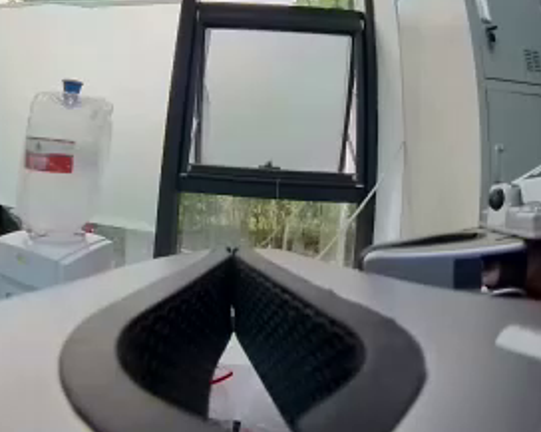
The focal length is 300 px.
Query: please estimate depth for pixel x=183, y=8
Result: About 1190 millimetres
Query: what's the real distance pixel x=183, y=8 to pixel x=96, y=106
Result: About 784 millimetres
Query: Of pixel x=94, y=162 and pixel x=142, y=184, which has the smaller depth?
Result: Pixel x=94, y=162
